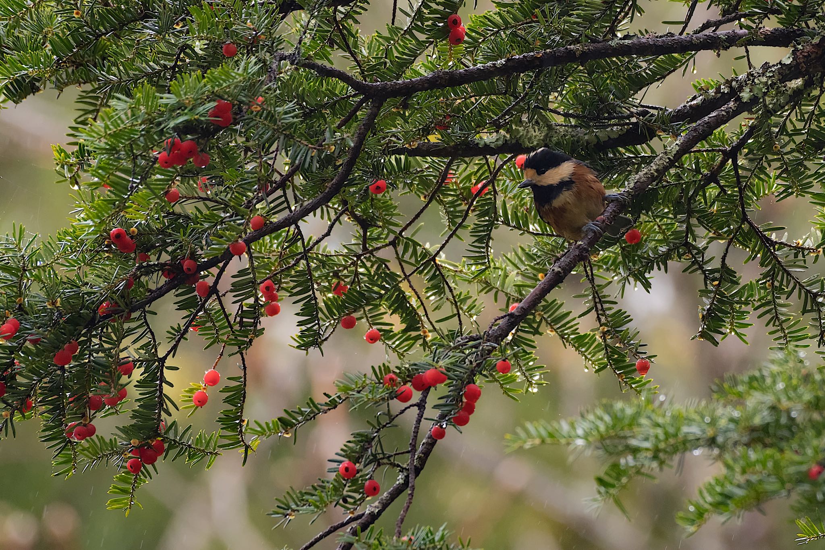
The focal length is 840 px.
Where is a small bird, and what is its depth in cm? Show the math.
Position in the image: (569, 194)
Edges: (526, 158), (617, 236)
Apparent span = sqrt((617 - 526)**2 + (236 - 158)**2) = 120 px
Physical span ~ 8.5 cm
Distance = focal length * physical span / apparent span = 840 * 8.5 / 120 = 59.5 cm
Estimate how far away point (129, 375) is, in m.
0.418
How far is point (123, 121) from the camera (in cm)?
35.9
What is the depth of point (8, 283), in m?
0.408
